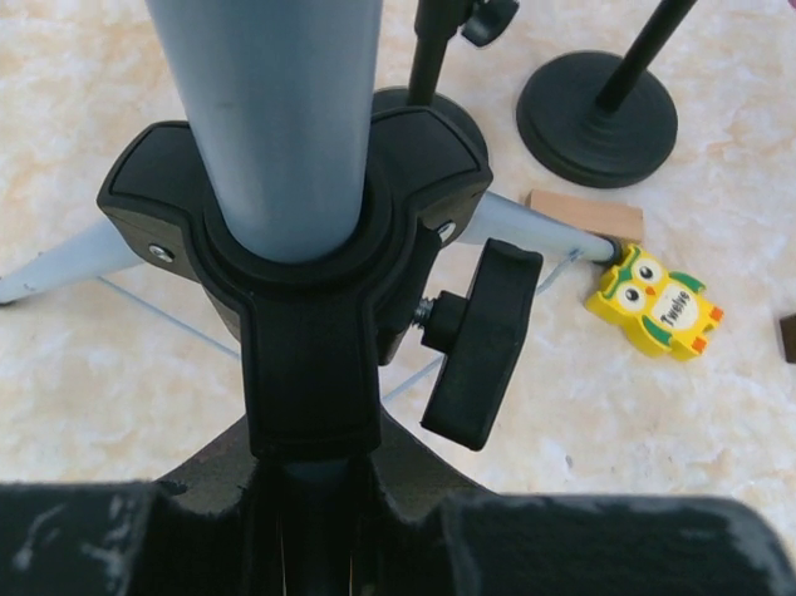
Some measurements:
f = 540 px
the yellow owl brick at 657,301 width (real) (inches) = 2.8
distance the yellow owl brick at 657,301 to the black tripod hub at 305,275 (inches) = 12.5
